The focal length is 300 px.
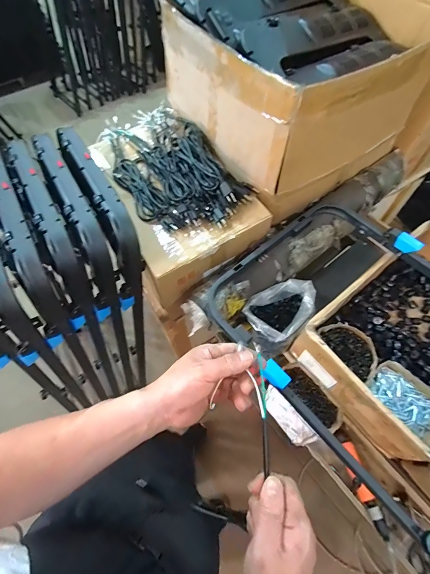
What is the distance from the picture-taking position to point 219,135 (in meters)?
0.780

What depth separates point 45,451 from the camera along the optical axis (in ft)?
1.170

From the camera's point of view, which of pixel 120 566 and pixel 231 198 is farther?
pixel 231 198

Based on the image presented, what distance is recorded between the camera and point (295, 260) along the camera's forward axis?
0.794 m

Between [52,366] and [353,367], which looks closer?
[353,367]

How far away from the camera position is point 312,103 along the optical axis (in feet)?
1.878

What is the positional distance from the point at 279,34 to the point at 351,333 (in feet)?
2.526

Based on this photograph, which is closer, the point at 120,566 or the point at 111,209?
the point at 120,566

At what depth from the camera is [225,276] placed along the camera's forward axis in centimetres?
70.9

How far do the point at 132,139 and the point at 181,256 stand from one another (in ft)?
1.557

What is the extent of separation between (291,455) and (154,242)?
113.5 cm

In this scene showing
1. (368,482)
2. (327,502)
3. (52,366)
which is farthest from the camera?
(327,502)

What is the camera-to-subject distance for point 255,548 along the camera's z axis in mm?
322

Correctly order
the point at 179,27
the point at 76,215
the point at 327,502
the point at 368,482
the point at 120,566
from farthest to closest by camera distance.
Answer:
1. the point at 327,502
2. the point at 179,27
3. the point at 76,215
4. the point at 368,482
5. the point at 120,566

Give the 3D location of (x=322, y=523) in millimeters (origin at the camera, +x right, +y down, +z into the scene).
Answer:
(459, 1010, 1332)

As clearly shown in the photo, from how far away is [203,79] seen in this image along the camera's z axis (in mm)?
725

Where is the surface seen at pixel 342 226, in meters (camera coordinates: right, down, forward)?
(0.357, -0.173, 0.830)

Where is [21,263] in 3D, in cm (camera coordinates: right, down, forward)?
(-39.1, -4.9, 58.8)

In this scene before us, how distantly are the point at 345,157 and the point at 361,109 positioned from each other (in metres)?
0.133

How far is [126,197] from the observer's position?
0.789m

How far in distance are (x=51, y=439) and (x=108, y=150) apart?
78.8 cm

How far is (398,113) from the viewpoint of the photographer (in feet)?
2.653

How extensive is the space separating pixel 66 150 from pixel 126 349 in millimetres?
648
